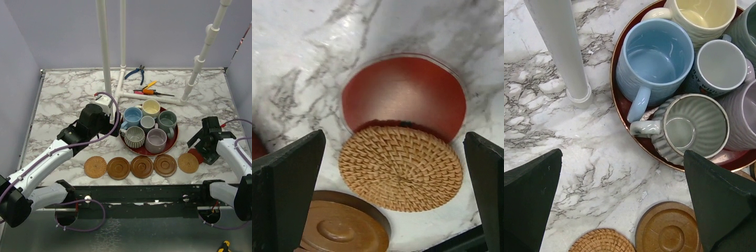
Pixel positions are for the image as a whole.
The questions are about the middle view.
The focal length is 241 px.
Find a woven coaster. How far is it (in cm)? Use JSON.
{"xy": [401, 169], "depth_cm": 18.8}
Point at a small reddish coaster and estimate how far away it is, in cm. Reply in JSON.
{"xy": [404, 95], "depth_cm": 16.1}
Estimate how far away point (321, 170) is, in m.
0.211
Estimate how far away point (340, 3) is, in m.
0.134
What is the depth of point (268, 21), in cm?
14.5
